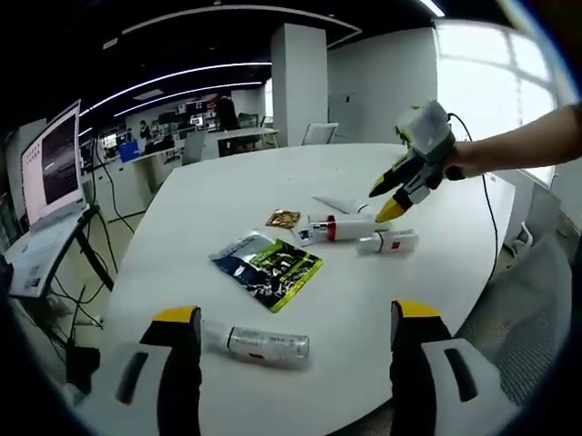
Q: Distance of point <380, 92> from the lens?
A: 2.36 m.
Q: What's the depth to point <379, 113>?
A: 2.54 m.
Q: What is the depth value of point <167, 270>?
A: 0.28 m.
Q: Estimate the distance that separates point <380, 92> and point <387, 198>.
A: 2.89 m.
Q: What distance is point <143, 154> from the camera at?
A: 1.85 m.
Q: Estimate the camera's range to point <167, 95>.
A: 4.00 m.
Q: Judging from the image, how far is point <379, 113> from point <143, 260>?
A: 3.30 m.
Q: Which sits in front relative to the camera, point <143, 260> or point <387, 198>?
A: Point <143, 260>.
